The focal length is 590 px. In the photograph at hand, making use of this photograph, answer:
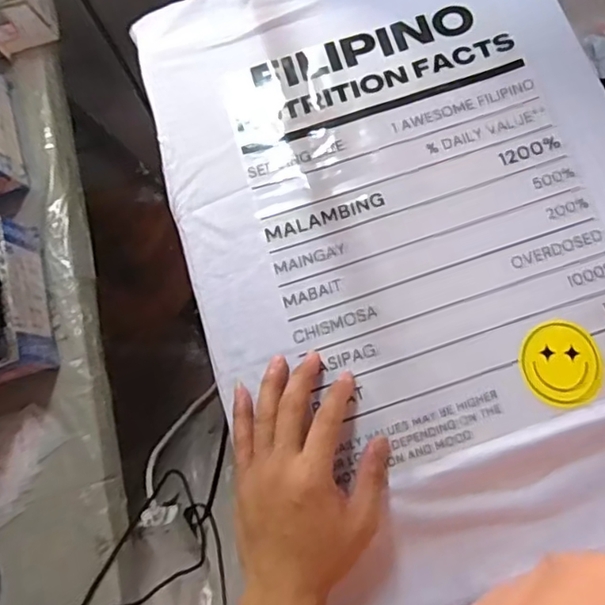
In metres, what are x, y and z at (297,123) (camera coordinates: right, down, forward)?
(-0.004, -0.170, 0.543)

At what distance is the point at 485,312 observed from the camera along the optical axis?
488 millimetres

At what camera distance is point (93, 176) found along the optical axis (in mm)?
1399

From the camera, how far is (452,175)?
1.661ft

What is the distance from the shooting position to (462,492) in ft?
1.534

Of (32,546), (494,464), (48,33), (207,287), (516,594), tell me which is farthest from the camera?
(48,33)

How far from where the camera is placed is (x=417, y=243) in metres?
0.503

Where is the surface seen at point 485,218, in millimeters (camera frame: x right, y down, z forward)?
(160, -74, 494)

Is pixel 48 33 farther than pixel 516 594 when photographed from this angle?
Yes

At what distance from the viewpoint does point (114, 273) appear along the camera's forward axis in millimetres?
1514

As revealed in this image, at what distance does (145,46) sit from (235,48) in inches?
3.69

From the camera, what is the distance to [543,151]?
49.2 centimetres

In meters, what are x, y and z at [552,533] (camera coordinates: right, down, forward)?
(0.190, 0.169, 0.457)

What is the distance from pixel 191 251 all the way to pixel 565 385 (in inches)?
13.23

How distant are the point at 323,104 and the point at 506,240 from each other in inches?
8.37

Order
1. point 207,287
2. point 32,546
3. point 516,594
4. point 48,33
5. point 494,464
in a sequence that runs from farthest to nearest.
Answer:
point 48,33
point 32,546
point 207,287
point 494,464
point 516,594

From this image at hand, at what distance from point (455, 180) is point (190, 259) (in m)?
0.246

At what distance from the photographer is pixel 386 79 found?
533mm

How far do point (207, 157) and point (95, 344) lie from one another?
0.270m

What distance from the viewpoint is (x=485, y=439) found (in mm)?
471

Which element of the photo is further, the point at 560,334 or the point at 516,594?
the point at 560,334

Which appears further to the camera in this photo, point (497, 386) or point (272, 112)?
point (272, 112)

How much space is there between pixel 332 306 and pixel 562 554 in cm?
25.0
